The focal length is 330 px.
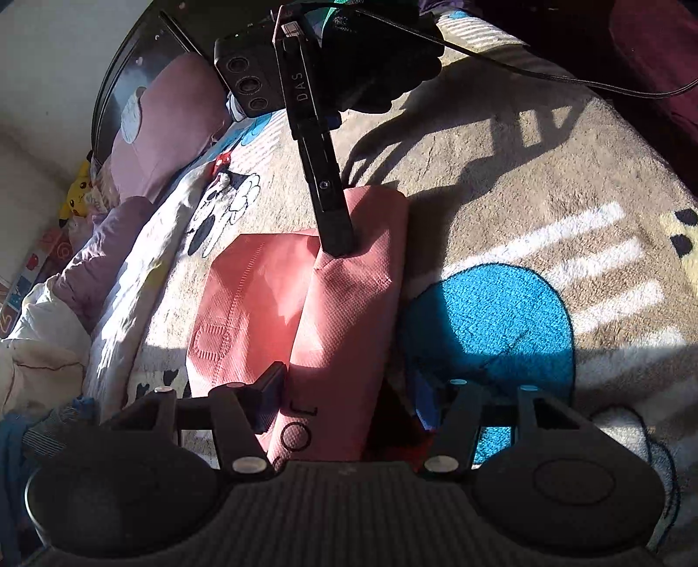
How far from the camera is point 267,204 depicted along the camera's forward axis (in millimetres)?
322

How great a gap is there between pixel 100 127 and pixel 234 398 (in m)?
1.59

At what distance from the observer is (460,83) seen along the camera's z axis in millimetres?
238

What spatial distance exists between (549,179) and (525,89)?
10.9cm

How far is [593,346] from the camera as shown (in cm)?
10.0

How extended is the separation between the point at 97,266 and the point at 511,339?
0.90 m

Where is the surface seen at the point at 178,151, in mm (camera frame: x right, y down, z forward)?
(-455, -379, 752)

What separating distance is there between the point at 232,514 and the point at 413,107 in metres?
0.30

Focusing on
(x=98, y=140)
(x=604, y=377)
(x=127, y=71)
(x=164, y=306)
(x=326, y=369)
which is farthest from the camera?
(x=98, y=140)

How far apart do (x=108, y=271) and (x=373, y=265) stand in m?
0.81

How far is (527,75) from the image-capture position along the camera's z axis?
19.6 centimetres

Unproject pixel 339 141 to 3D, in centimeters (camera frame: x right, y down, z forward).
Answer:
(-0.5, -14.5, 29.6)

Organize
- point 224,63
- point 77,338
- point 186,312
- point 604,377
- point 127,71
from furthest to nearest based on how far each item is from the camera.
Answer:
point 127,71 → point 77,338 → point 186,312 → point 224,63 → point 604,377

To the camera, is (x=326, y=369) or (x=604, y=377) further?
(x=326, y=369)

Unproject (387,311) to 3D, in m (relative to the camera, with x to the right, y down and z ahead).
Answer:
(0.020, 0.010, 0.150)

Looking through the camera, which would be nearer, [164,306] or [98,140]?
[164,306]

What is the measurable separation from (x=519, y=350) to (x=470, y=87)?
0.752 ft

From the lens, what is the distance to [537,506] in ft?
0.13

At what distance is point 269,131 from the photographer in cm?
47.0

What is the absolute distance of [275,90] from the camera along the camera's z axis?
22.4 centimetres

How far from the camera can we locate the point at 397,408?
0.14 meters

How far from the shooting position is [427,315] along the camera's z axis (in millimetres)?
155
